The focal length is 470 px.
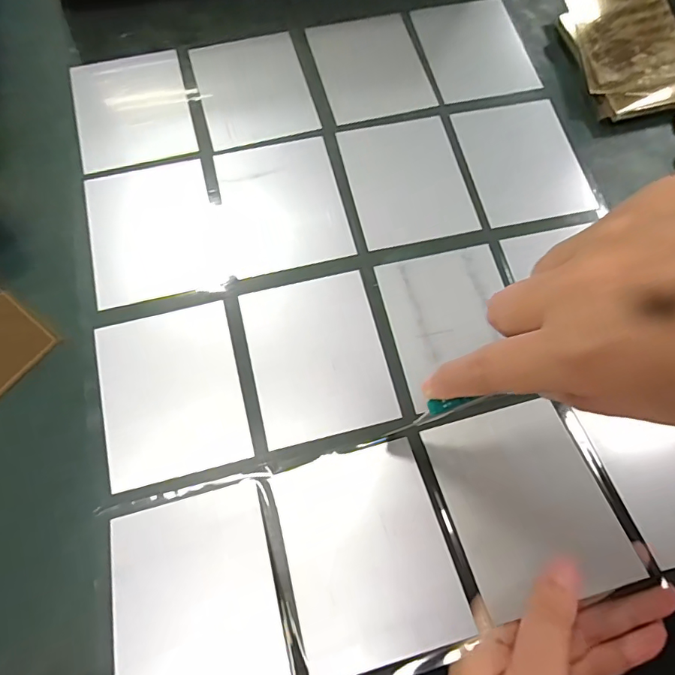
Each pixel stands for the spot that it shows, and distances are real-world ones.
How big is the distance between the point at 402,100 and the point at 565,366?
28.7cm

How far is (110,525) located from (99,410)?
2.54 inches

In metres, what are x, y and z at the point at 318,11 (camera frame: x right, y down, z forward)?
(-0.015, -0.266, 0.384)

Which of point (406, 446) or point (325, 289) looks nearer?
point (406, 446)

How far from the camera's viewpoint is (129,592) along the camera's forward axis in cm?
24.4

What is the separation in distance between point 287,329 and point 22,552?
7.31 inches

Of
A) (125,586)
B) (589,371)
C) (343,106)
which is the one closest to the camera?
(589,371)

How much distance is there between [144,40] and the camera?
37.1 cm

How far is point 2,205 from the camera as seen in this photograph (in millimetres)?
316

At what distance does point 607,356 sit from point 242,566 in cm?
24.9

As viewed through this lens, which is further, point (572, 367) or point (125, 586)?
point (125, 586)

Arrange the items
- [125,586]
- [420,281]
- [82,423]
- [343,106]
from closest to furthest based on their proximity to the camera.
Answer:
1. [125,586]
2. [82,423]
3. [420,281]
4. [343,106]

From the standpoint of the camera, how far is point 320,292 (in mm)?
306

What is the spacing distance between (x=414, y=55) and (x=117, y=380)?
32.5 centimetres

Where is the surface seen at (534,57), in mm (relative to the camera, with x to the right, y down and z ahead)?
(158, -224, 376)

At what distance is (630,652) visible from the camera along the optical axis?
22.1 centimetres

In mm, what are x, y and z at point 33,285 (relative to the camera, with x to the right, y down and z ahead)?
(-190, -32, 294)

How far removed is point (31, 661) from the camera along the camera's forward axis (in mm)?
233

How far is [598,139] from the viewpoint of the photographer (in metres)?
0.346

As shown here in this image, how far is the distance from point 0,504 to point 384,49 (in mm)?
405

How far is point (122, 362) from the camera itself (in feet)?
0.950

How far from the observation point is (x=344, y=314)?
0.300 m

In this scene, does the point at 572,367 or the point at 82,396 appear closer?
the point at 572,367
